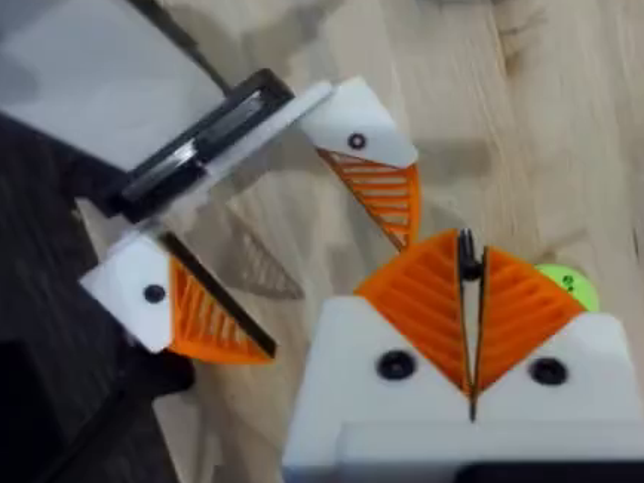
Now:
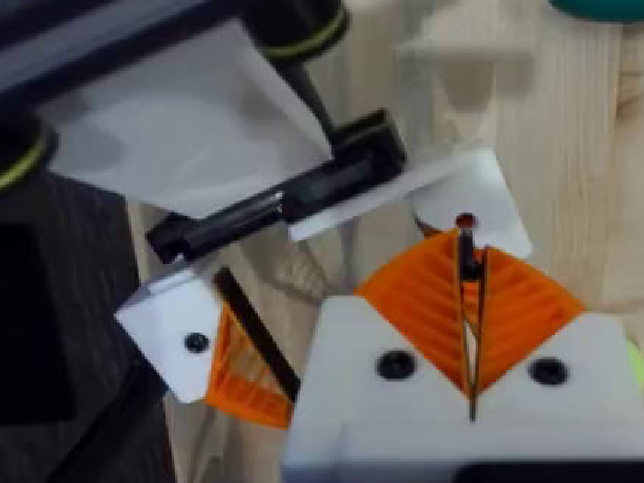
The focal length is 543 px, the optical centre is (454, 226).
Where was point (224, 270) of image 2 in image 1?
[167, 236]
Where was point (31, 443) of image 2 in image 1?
out of view
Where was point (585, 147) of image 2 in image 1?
[487, 104]
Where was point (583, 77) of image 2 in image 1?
[469, 44]
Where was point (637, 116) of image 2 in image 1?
[525, 67]
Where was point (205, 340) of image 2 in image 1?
[161, 289]
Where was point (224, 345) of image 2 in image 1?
[180, 295]
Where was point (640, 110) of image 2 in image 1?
[526, 62]
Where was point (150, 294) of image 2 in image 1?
[104, 261]
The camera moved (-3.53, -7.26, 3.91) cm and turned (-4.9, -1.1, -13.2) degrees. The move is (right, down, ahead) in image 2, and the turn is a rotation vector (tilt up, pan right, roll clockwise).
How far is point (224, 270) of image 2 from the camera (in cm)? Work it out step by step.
Same point in image 1: (167, 236)
Lens distortion: small
With the camera's turn undone = (167, 236) rotated by (4.9, 1.1, 13.2) degrees = (189, 126)
Shift in y = 126 - 270 = -144 px
Pixels from centre = 126 - 226 = -100 px
Depth = (focal length * move down - pixels from centre * move ahead) / shift = (543 * (-7.26) - (-100) * 3.91) / (-144) = (-3942.18 - (-391)) / (-144) = -3551.18 / (-144) = 24.7 cm
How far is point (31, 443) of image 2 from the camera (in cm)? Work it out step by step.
Same point in image 1: out of view, so can't triangulate
Depth ≈ 132.7 cm
